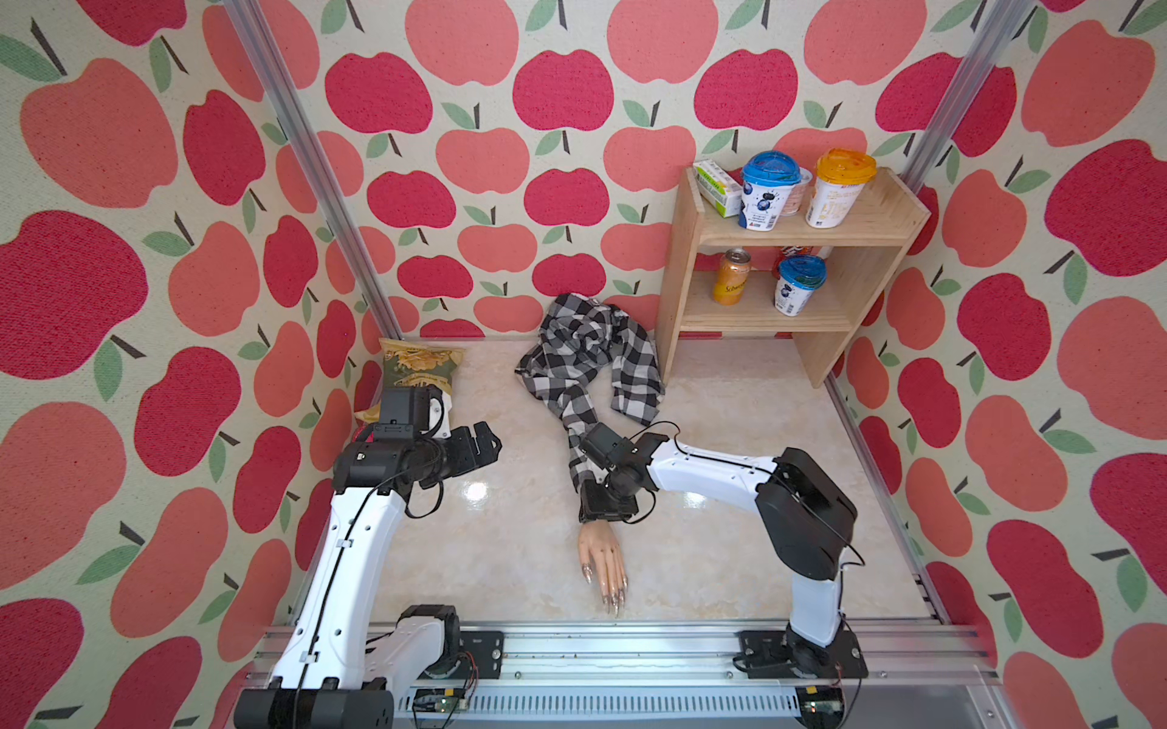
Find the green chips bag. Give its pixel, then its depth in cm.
(405, 364), 106.8 cm
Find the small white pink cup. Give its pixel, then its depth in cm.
(792, 203), 83.4 cm
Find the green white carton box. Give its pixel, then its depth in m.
(719, 189), 0.834 m
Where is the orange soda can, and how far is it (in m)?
(730, 279), 0.942 m
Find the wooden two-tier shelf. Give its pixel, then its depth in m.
(790, 277), 0.918 m
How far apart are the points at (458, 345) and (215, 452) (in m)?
0.63
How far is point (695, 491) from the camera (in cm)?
61.3
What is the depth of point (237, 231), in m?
0.70
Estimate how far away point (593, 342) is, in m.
1.11
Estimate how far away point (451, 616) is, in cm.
68.8
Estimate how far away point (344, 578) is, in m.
0.42
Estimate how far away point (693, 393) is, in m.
1.13
